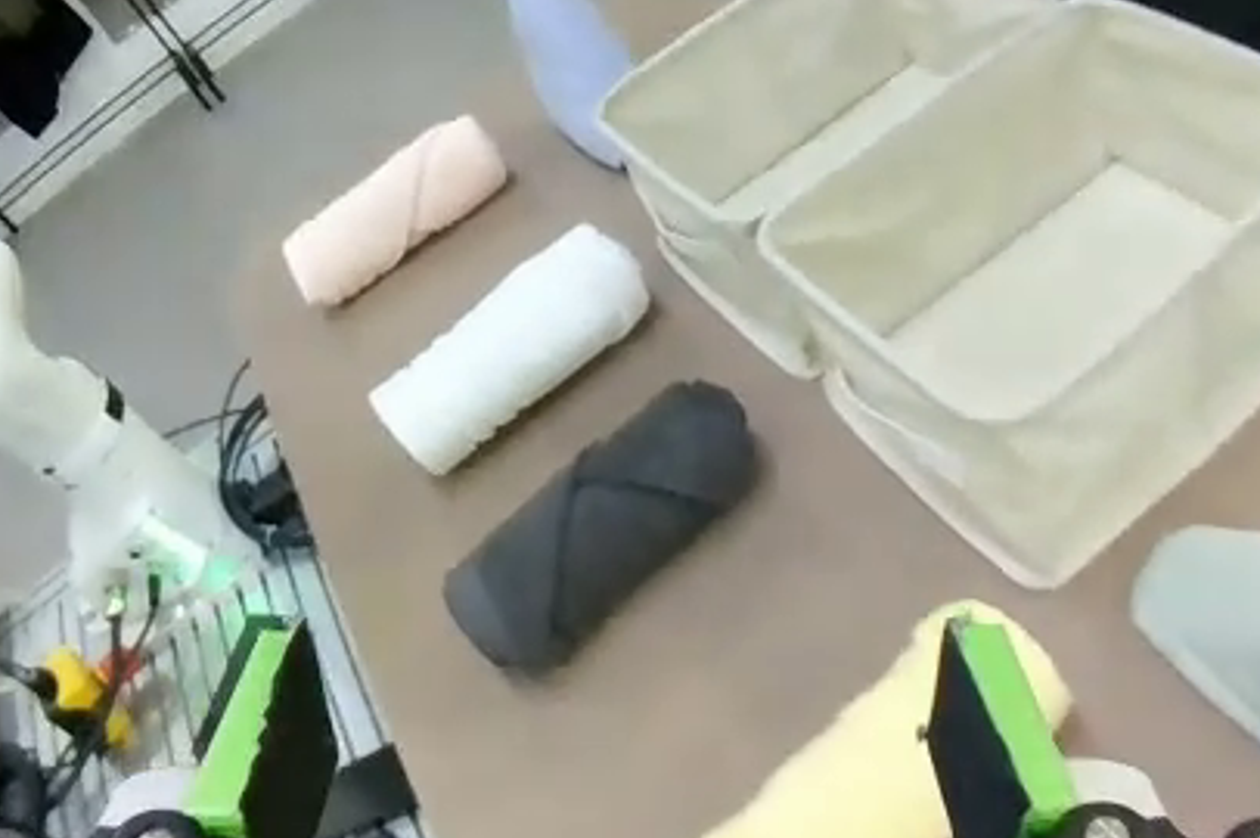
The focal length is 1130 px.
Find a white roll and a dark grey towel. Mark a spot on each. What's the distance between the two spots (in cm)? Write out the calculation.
White roll: pixel (575, 302), depth ≈ 78.5 cm
Dark grey towel: pixel (637, 498), depth ≈ 64.2 cm
Offset across the image ≈ 12.4 cm
Depth offset = 78.5 - 64.2 = 14.3 cm
Total distance = sqrt(offset across the image^2 + depth offset^2) = sqrt(12.4^2 + 14.3^2) = 18.9 cm
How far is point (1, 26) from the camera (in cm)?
369.3
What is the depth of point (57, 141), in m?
4.131
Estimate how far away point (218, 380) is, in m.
2.714
